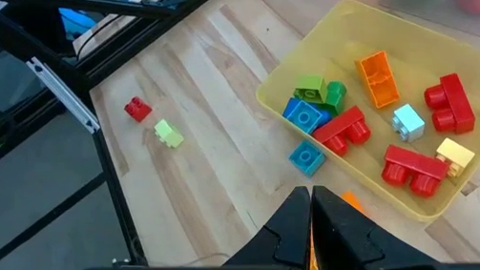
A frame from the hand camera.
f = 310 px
If the orange block near (x=375, y=72) stays put and the yellow brick near (x=451, y=152) is nudged sideways toward it, is the yellow brick near (x=451, y=152) nudged left or right?
left
To move the view from the orange block near (x=375, y=72) over to the yellow brick near (x=451, y=152), should the frame pan left or right?
right
To lose sight of the light blue block near (x=408, y=124) as quickly as possible by panning, which way should the camera go, right or left?
left
